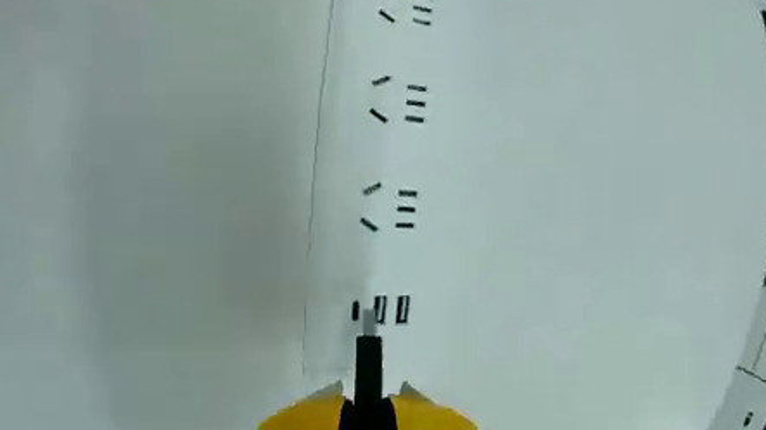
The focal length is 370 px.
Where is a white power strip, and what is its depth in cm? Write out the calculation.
Pixel: (400, 9)
Endpoints: (320, 105), (441, 119)
Span in the image = √((441 − 320)² + (119 − 105)²) = 122 px
Real span ≈ 4.7 cm
Distance = focal length × real span / span in the image = 370 × 4.7 / 122 = 14.3 cm
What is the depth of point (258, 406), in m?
0.144
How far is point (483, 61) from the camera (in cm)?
14.1
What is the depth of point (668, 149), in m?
0.175
